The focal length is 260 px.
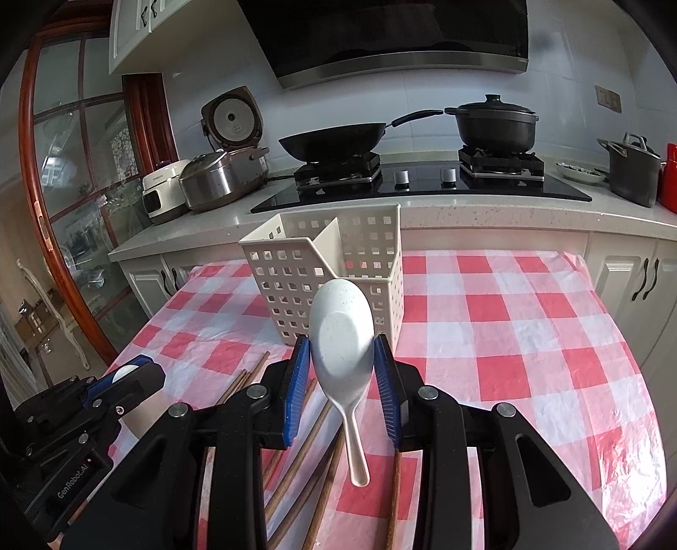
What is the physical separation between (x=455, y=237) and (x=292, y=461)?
0.421m

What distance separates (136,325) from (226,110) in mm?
1257

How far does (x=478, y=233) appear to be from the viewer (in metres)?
0.414

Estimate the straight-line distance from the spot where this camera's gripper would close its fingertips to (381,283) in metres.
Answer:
0.102

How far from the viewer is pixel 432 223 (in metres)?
0.416

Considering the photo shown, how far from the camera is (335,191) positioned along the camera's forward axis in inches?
22.86

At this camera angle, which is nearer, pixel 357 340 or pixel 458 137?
pixel 357 340

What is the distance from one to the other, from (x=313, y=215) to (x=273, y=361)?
180mm

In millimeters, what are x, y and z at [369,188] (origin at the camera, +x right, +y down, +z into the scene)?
(66, -203, 560)

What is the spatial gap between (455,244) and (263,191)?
651mm

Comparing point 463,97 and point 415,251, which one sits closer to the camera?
point 415,251

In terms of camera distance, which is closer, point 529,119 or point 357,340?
point 357,340

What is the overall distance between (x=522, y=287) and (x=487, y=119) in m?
0.414

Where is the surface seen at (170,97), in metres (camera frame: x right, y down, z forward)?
(-0.897, -0.962, 0.910)

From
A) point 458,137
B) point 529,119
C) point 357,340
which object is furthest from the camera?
point 458,137

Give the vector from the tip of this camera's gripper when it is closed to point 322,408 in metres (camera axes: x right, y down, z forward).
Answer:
(-0.019, 0.090, 0.105)

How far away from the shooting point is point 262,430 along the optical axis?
0.066 m

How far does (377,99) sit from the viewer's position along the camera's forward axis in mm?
792

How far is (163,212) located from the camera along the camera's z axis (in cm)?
84.1

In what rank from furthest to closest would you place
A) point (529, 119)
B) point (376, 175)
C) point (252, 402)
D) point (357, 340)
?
point (376, 175), point (529, 119), point (357, 340), point (252, 402)

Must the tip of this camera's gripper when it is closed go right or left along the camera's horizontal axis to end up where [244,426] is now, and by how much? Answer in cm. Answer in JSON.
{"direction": "left", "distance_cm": 2.8}

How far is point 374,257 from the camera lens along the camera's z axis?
0.294 metres

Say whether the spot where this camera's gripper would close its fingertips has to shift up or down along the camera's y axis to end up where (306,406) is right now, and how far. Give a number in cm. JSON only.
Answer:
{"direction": "down", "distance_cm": 9.1}

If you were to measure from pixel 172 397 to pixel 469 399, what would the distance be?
0.344 m

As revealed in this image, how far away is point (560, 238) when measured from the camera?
1.194 ft

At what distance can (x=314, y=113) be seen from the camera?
2.858ft

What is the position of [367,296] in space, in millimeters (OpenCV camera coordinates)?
(24, 15, 232)
